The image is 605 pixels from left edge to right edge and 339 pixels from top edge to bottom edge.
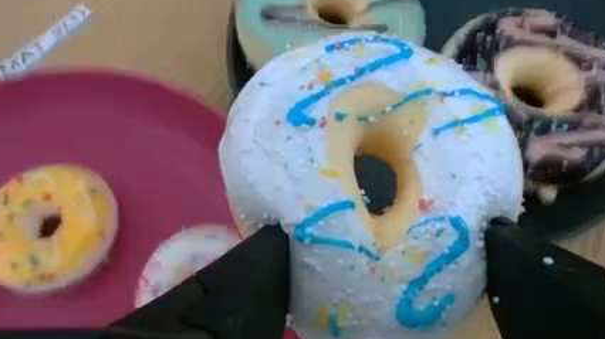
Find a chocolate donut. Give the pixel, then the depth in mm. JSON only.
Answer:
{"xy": [543, 84], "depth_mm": 180}

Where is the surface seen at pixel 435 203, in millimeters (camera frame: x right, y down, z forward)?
(28, 7, 95)

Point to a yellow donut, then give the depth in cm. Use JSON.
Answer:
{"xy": [44, 226], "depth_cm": 20.2}

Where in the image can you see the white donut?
(369,196)

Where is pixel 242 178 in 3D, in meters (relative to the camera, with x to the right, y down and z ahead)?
(-0.013, 0.002, 0.102)

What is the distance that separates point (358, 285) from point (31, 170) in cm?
17.8

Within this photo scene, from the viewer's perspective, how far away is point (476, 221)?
0.094m

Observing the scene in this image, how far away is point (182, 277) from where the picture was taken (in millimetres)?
181

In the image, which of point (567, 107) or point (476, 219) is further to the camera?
point (567, 107)

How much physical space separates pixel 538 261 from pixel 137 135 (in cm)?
18.1

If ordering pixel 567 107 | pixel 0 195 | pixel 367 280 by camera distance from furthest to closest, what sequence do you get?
pixel 0 195 > pixel 567 107 > pixel 367 280

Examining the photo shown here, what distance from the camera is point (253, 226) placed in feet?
0.331

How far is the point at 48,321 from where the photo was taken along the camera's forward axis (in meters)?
0.189

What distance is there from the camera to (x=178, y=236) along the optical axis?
0.622 feet

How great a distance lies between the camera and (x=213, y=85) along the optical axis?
237 mm

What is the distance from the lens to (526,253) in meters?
0.081

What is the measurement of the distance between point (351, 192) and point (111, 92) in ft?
0.528

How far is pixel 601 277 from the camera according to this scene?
0.070 metres

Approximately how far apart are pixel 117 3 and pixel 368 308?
250mm

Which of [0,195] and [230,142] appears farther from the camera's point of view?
[0,195]
